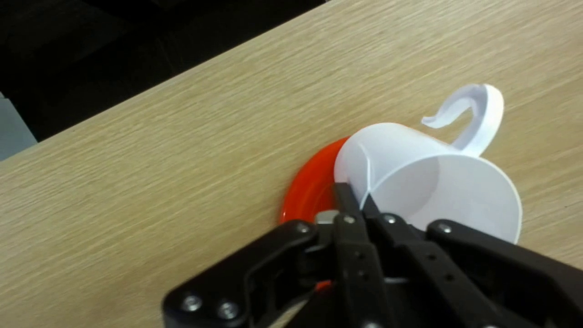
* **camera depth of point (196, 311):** 8 centimetres
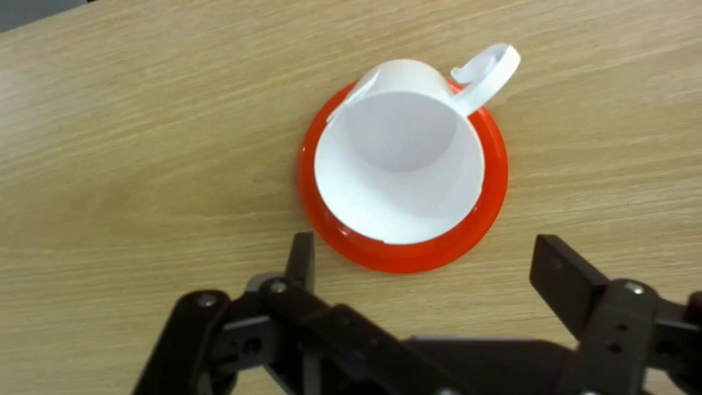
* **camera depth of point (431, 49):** 25 centimetres
